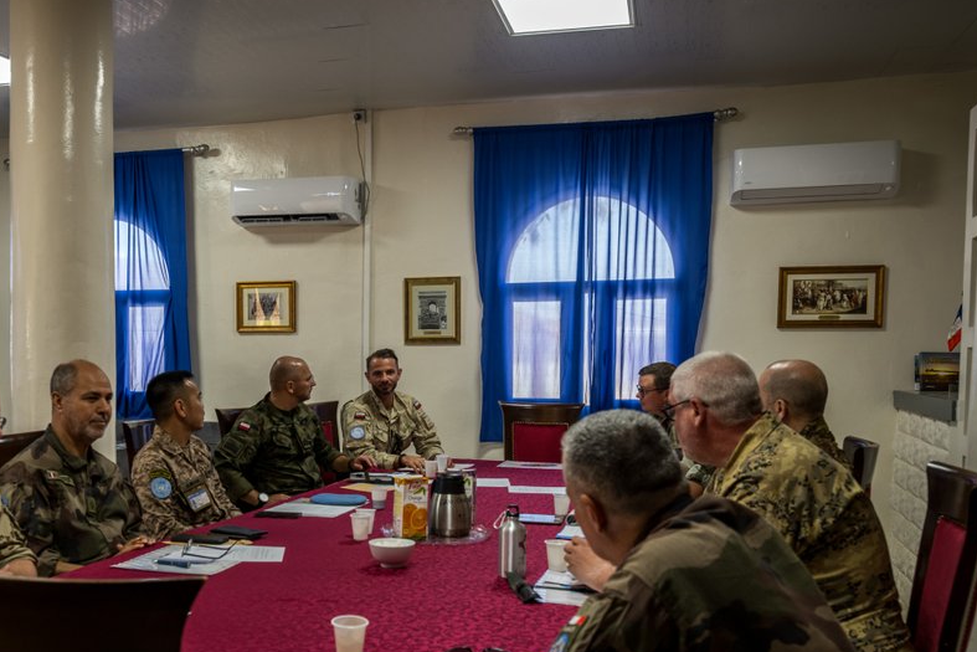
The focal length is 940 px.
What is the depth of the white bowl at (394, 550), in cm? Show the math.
Edges: (368, 544), (415, 546)
Actual size ≈ 11.5 cm
Size in the image = √((415 - 368)² + (546 - 544)²) = 47 px
Distance from the camera = focal length · actual size / size in the image = 940 · 11.5 / 47 = 230.0 cm
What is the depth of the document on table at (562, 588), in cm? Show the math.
Edges: (533, 586), (590, 591)
Actual size ≈ 12.6 cm
Size in the image = √((590 - 533)² + (591 - 586)²) = 57 px
Distance from the camera = focal length · actual size / size in the image = 940 · 12.6 / 57 = 207.8 cm
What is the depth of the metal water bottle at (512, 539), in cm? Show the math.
Edges: (512, 504), (512, 584)
Actual size ≈ 18.6 cm
Size in the image = 584 - 504 = 80 px
Distance from the camera = focal length · actual size / size in the image = 940 · 18.6 / 80 = 218.6 cm
